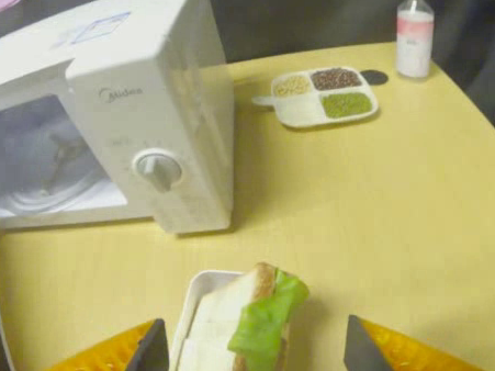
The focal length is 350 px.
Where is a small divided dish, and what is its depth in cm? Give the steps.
Location: (317, 98)
Edges: (268, 104), (371, 89)
Span in the image = sqrt((371 - 268)^2 + (104 - 89)^2) = 104 px
Physical span: about 16.6 cm
Distance = focal length * physical span / span in the image = 350 * 16.6 / 104 = 55.9 cm
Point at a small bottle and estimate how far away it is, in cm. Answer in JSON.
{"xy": [414, 12], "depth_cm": 44.4}
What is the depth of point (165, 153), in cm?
29.4
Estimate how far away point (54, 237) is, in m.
0.45
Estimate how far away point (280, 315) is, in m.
0.21
